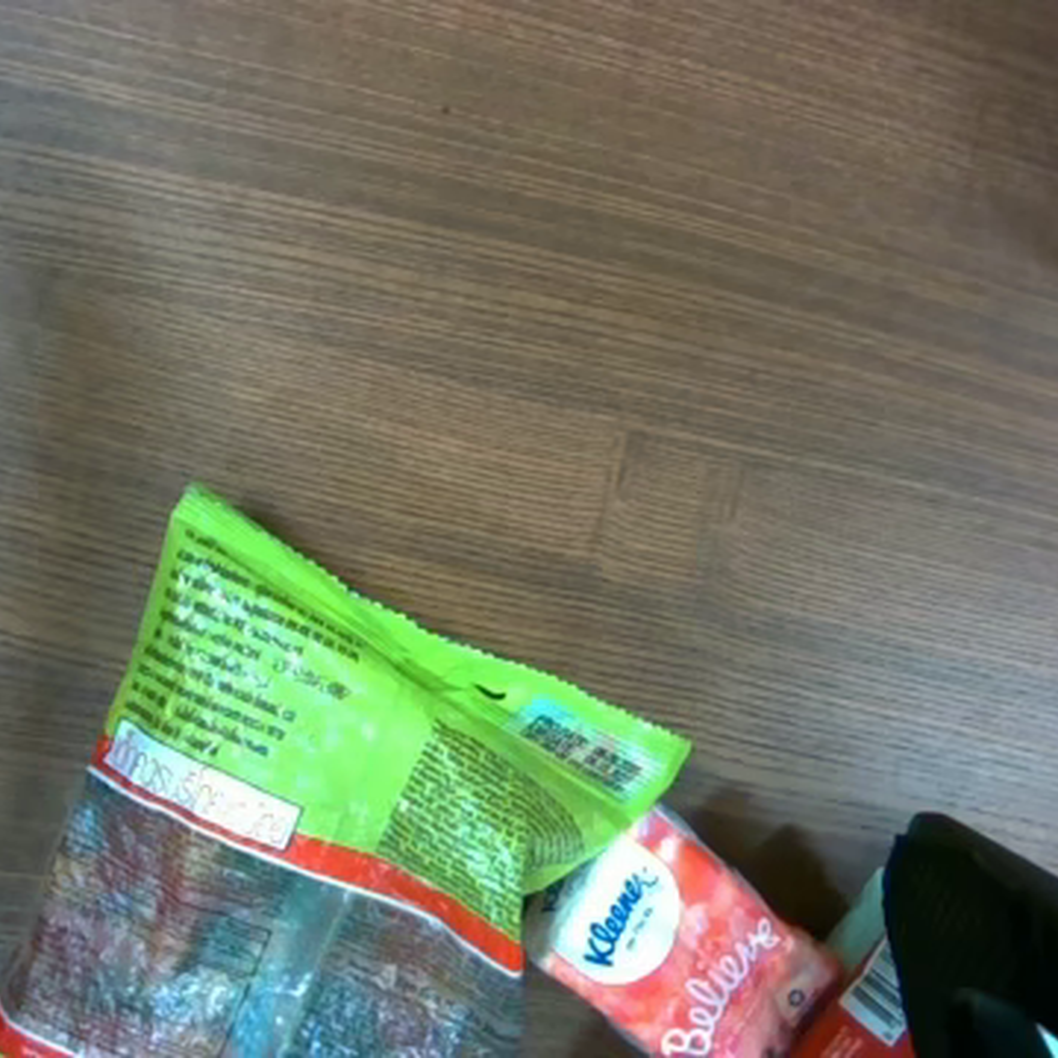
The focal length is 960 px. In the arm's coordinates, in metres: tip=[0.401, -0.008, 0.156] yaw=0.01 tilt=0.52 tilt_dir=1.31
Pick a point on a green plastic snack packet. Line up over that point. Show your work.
Green plastic snack packet: at (360, 780)
Spot straight below the gripper: (329, 698)
Offset right in the image ≈ 0.008 m
Offset up in the image ≈ -0.020 m
Image right, in the arm's axes = (cos(yaw), sin(yaw)) = (cos(0.01), sin(0.01)) = (1.000, 0.010)
Image up, in the arm's axes = (-sin(yaw), cos(yaw)) = (-0.010, 1.000)
Move = offset right × image right + offset up × image up = 0.008 × (1.000, 0.010) + (-0.020) × (-0.010, 1.000) = (0.008, -0.020) m
New position = tip + move = (0.401, -0.008) + (0.008, -0.020) = (0.409, -0.028) m
Distance to move = √(0.008² + (-0.020)²) = 0.022 m
Lined up already (within 0.02 m)? 0.022 ≥ 0.02, so no
